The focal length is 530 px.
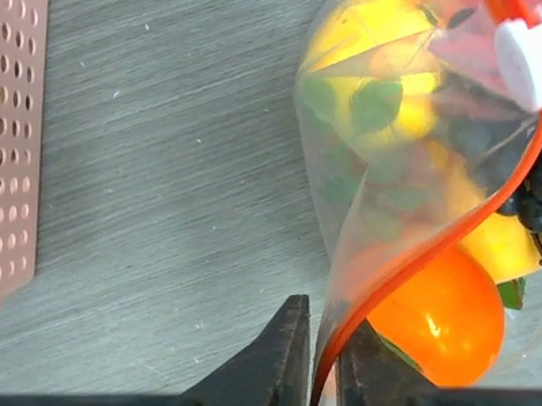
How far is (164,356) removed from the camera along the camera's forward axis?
337 millimetres

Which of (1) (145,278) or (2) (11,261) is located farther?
(1) (145,278)

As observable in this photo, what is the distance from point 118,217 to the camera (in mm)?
332

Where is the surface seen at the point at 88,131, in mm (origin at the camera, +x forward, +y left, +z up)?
(329, 106, 41)

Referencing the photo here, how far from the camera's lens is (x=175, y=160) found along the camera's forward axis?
1.082 ft

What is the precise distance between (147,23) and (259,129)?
0.087 m

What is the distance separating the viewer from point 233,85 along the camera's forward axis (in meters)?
0.327

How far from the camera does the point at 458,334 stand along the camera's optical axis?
0.228m

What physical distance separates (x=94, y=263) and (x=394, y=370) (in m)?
0.277

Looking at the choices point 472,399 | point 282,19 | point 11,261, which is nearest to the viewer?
point 472,399

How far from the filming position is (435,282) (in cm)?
23.3

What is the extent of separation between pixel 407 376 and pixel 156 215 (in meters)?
0.264

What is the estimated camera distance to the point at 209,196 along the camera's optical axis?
1.086 ft

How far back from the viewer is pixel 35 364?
338mm

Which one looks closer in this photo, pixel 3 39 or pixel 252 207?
pixel 3 39

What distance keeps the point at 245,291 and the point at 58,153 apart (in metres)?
0.137

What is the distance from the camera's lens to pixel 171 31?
1.067 ft

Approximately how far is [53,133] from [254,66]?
124 millimetres

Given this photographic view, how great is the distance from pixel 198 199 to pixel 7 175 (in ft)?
0.333

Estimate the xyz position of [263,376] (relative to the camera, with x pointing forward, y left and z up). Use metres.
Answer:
(0.088, 0.001, -0.029)

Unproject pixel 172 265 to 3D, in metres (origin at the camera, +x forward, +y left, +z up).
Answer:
(0.334, 0.060, -0.039)

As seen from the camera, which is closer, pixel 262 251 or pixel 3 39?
pixel 3 39

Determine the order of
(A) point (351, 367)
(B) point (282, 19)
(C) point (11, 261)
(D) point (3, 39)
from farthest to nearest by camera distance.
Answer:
(B) point (282, 19) → (C) point (11, 261) → (D) point (3, 39) → (A) point (351, 367)
